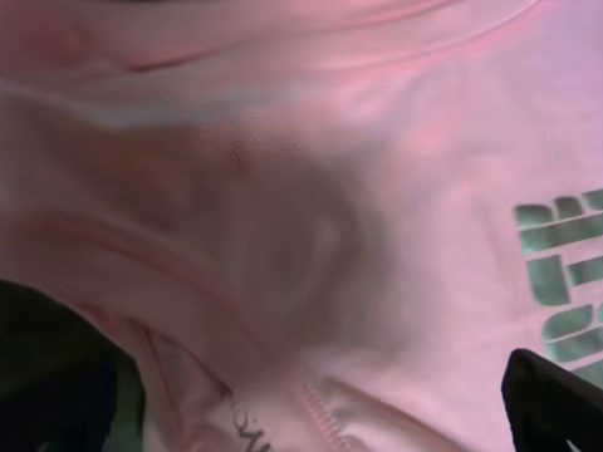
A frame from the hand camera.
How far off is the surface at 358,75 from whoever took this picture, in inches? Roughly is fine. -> ~6 in
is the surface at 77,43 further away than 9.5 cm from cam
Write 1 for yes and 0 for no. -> 1
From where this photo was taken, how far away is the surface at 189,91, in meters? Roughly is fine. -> ~0.13 m
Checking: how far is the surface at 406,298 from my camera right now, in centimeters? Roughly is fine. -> ~14 cm
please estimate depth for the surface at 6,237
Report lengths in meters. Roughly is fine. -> ~0.12 m
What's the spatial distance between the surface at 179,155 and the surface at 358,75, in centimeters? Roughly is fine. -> ~7 cm
